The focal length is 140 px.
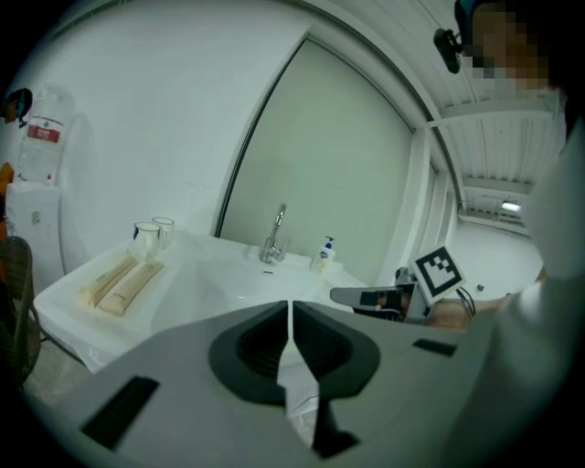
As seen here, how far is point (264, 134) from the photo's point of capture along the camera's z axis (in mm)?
653

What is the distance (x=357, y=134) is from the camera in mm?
876

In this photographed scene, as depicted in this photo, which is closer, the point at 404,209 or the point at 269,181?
the point at 269,181

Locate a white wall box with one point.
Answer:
[35,228]

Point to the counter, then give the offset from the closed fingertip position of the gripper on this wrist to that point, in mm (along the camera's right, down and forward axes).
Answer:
(183,283), offset (-300, 81, 192)

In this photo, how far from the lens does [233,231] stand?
0.703 m

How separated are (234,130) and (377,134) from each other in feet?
3.952

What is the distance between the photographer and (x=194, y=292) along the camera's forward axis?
0.331 m

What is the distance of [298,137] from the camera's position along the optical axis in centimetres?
72.4

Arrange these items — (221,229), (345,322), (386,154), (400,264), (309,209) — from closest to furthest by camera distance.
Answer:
(345,322)
(221,229)
(309,209)
(386,154)
(400,264)

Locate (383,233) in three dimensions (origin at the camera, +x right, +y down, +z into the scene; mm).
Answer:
(894, -3, 1210)

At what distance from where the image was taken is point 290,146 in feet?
2.360

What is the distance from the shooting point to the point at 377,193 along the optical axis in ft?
3.508

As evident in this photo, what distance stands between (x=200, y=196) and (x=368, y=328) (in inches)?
24.53

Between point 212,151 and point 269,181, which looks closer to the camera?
point 212,151

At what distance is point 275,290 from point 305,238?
0.419 meters

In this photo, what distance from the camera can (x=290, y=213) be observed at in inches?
31.67

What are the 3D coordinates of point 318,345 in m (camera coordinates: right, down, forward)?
(0.017, 0.070, 0.072)

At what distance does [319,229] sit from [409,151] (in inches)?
62.37
